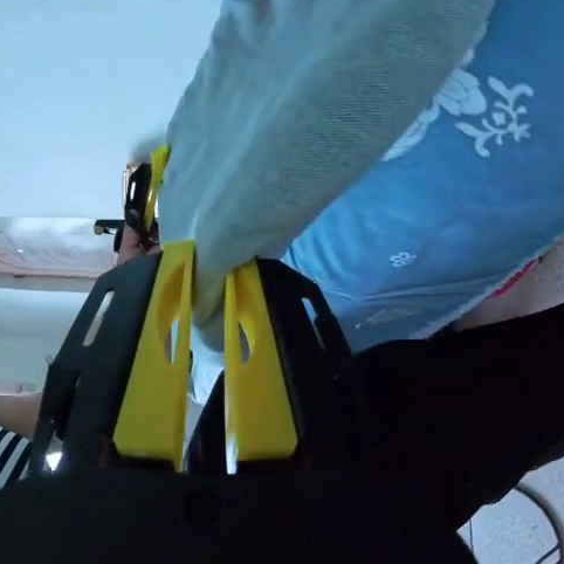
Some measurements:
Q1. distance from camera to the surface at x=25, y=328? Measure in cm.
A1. 277.2 centimetres.

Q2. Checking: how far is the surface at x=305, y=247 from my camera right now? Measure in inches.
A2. 13.4 inches.

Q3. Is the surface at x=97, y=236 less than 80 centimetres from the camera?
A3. No.

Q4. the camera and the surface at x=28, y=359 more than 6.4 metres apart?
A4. No.

